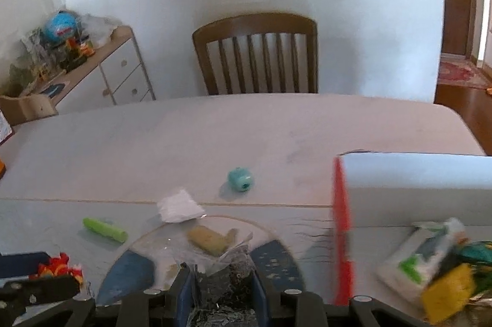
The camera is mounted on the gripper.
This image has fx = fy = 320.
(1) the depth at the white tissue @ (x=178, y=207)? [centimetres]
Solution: Approximately 41.4 cm.
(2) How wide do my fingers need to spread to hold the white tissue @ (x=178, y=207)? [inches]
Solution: That'd be about 1.9 in.
